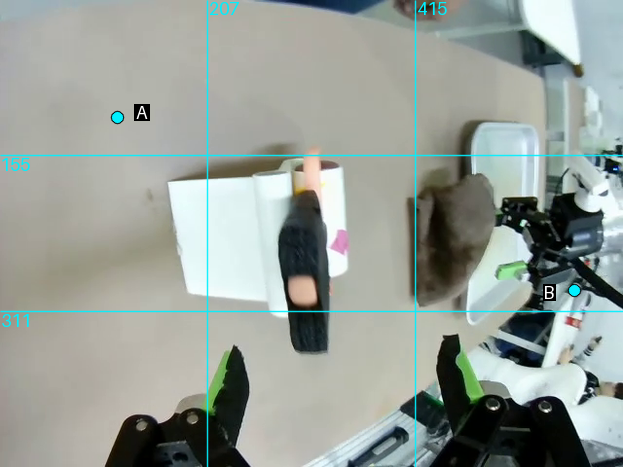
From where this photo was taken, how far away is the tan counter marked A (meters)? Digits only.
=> 0.234
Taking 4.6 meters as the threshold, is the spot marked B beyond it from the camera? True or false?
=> false
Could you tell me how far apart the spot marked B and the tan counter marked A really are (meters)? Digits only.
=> 2.452
